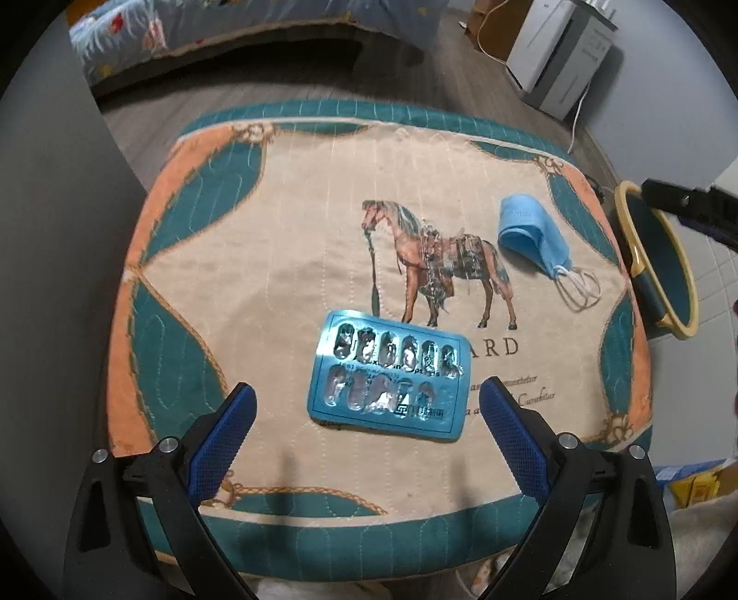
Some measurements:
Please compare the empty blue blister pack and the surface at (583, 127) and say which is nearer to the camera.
The empty blue blister pack.
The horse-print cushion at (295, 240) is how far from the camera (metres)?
0.197 meters.
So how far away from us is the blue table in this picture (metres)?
No blue table visible.
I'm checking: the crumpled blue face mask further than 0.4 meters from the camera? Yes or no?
No.
